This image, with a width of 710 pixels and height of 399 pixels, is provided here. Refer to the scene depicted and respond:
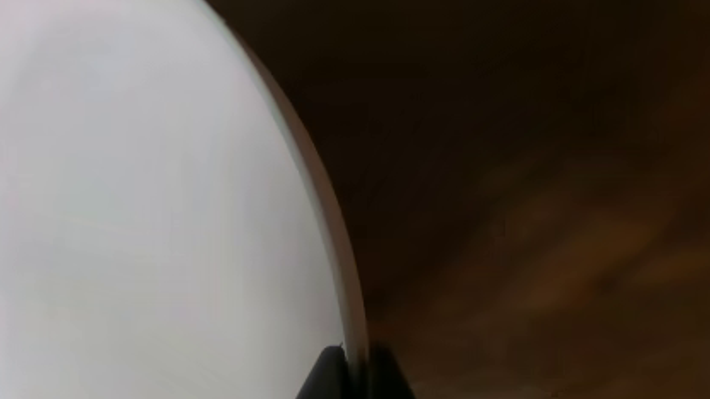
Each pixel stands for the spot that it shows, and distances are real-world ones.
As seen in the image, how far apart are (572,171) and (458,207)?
0.043 meters

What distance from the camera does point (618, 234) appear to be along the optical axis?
0.622 ft

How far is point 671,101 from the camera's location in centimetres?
18.9

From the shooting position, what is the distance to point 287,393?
0.353 ft

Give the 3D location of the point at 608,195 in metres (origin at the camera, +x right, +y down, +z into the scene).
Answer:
(0.088, -0.002, 0.193)

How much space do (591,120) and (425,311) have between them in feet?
0.301

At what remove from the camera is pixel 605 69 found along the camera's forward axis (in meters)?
0.198

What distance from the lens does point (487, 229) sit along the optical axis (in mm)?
205

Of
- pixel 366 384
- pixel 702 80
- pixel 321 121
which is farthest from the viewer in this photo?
pixel 321 121

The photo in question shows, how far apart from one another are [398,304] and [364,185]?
4.9 centimetres

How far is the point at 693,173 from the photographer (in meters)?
0.184

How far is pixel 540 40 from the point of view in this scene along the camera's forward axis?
208 millimetres

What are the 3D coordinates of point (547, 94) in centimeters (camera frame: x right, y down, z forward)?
(7.1, -3.9, 20.5)

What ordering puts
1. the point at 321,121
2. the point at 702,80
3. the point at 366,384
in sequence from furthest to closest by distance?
the point at 321,121
the point at 702,80
the point at 366,384

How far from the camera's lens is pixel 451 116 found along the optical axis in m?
0.217

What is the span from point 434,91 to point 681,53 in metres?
0.087

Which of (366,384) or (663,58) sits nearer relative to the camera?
(366,384)

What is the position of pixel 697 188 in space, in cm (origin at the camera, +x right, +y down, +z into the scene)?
(11.3, -0.4, 18.3)

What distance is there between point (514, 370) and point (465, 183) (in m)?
0.069

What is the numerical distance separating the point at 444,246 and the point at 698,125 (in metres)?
0.095

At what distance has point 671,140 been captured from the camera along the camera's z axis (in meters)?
0.188
